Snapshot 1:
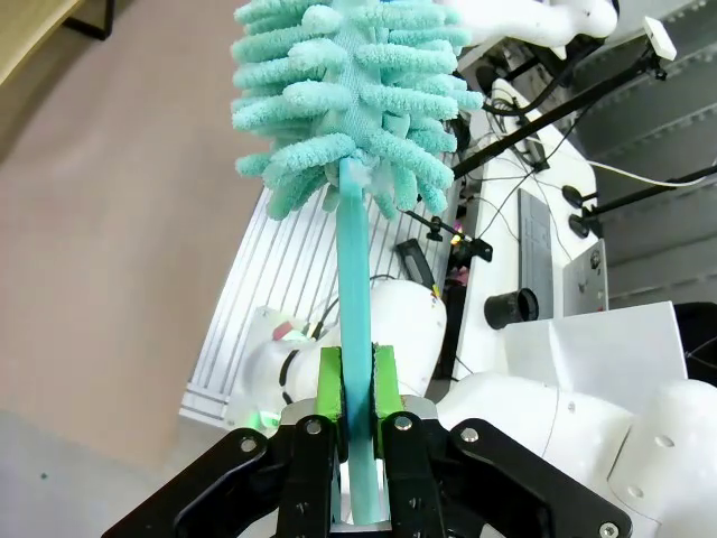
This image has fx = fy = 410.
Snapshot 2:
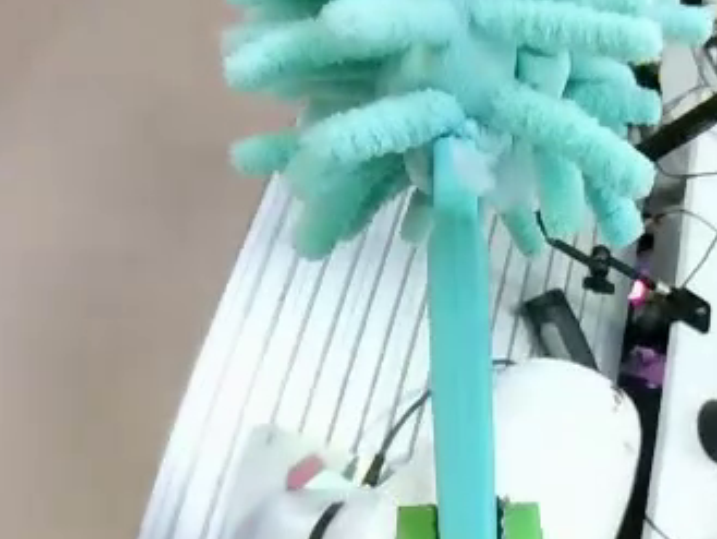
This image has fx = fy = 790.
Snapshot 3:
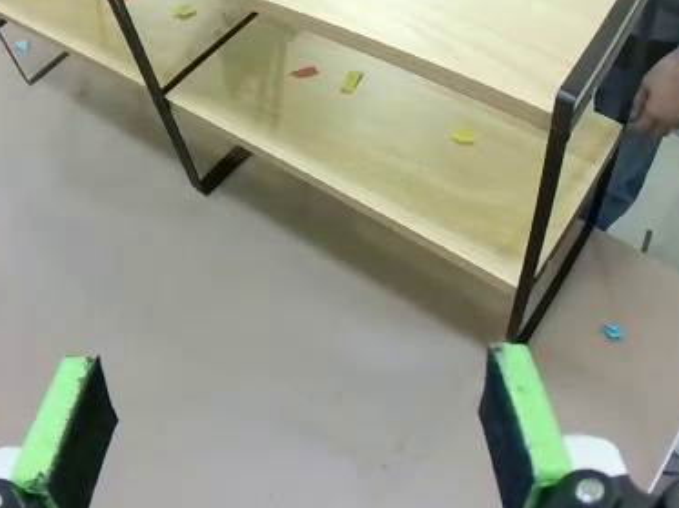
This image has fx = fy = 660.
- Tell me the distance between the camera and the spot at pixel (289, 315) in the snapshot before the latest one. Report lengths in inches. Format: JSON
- {"answer_in": 31.4}
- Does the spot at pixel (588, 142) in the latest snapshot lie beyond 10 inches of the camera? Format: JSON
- {"answer": true}
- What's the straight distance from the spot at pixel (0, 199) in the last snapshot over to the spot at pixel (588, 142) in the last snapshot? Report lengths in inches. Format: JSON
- {"answer_in": 28.5}
